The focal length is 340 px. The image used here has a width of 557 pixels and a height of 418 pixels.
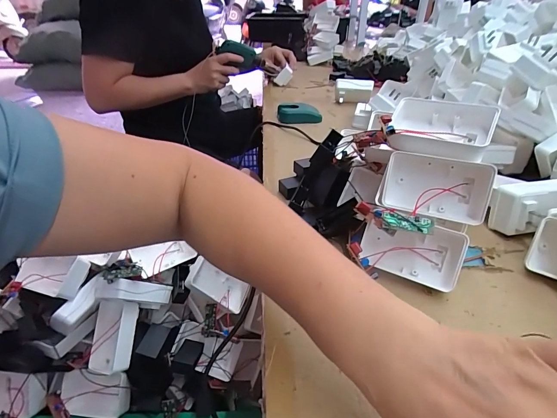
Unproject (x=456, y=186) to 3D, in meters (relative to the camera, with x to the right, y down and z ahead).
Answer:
(0.171, -0.021, 0.322)

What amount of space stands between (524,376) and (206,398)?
1.427ft

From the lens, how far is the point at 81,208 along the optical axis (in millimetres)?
220

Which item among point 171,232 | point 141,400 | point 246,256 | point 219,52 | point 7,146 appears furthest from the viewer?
point 219,52

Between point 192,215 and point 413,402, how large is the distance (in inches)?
6.95

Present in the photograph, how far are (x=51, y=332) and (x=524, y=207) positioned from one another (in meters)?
0.592

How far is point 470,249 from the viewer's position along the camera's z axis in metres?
0.372

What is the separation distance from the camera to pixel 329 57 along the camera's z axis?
4.023 ft

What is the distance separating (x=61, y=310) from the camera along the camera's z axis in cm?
41.6

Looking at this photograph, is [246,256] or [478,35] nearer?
[246,256]

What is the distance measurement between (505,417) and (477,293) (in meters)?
0.193

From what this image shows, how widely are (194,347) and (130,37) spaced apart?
29.19 inches

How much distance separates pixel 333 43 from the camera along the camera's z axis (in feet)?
3.945

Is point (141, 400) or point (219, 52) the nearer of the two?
point (141, 400)

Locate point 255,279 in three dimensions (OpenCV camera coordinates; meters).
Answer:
(-0.016, 0.050, 0.237)

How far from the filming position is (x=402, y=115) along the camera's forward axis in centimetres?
36.1

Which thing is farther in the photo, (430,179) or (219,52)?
(219,52)

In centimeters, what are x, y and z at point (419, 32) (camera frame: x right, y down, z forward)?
(44.7, -55.8, 106.1)

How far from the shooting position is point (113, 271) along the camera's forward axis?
427mm

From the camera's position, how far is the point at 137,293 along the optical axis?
43.5cm

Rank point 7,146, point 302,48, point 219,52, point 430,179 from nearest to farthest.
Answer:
point 7,146, point 430,179, point 219,52, point 302,48

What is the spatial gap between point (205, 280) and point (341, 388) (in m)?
0.308

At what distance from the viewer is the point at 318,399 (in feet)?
0.775
